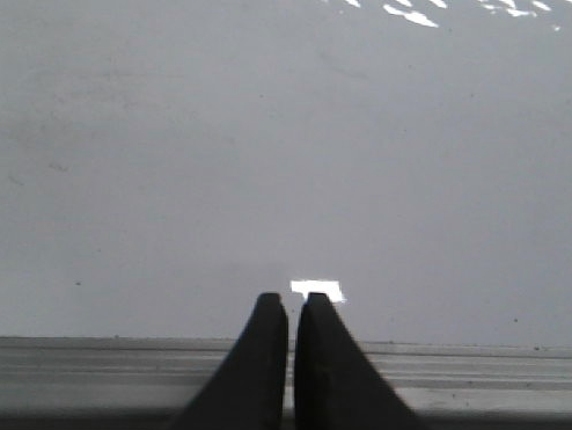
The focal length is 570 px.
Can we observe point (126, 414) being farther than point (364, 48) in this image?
No

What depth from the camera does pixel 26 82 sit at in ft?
0.531

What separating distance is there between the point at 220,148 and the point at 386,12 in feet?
0.219

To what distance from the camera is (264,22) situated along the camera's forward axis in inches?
6.67

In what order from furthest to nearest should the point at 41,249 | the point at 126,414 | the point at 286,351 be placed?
the point at 41,249
the point at 126,414
the point at 286,351

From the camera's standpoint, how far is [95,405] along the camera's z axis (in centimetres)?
13.7

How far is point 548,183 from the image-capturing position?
0.175m

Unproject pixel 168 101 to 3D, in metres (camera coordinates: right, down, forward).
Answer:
(-0.034, -0.033, 0.166)

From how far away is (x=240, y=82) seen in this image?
168 millimetres

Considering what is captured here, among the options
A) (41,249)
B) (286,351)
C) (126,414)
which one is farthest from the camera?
(41,249)

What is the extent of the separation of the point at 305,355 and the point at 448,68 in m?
0.113

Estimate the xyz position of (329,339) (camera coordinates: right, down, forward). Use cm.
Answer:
(0.7, 2.0, 9.4)

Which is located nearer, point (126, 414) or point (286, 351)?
point (286, 351)

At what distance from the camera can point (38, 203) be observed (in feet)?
0.524

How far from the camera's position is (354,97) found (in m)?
0.171

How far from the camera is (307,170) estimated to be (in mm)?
169

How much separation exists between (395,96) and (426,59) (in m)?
0.016

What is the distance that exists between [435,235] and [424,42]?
2.35 inches

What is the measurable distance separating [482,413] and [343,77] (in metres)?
0.102

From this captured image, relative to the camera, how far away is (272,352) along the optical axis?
0.090m

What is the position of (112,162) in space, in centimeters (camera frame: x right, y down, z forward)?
(-4.9, -1.5, 16.3)

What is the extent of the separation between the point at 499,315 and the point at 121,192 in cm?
11.6
